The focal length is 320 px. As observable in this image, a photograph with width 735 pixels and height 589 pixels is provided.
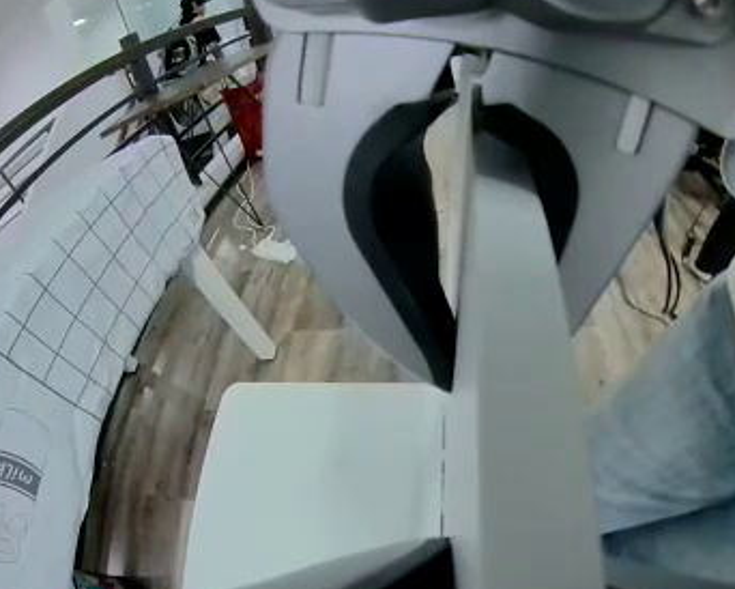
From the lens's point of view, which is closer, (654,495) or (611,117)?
(611,117)

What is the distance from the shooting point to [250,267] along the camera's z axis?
1.473 m

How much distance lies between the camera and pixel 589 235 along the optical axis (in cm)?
6.9

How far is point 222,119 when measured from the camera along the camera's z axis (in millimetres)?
2381

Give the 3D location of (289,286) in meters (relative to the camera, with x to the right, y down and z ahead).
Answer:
(-0.304, -0.033, 1.322)

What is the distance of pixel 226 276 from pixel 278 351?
548 millimetres

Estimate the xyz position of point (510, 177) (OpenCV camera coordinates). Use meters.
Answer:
(0.045, -0.041, 0.102)

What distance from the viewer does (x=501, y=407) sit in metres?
0.054

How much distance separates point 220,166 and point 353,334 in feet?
5.584

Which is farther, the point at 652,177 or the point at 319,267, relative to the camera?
the point at 319,267

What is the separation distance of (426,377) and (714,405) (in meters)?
0.204

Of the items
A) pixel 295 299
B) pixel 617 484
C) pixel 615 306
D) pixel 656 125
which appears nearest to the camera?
pixel 656 125

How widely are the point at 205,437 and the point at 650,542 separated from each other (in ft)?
3.821

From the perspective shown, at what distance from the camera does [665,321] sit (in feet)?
2.683

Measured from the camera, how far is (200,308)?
4.551 ft

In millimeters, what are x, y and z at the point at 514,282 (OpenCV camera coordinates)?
(35, -4, 74)

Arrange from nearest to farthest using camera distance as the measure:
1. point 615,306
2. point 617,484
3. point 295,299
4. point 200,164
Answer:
point 617,484 → point 615,306 → point 295,299 → point 200,164

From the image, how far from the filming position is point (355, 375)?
990 millimetres

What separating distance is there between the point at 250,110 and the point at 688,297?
2.652m

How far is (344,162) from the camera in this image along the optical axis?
76 mm

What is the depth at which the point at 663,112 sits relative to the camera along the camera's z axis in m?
0.048

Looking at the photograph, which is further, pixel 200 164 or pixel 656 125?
pixel 200 164

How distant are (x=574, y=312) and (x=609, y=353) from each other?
0.997 m
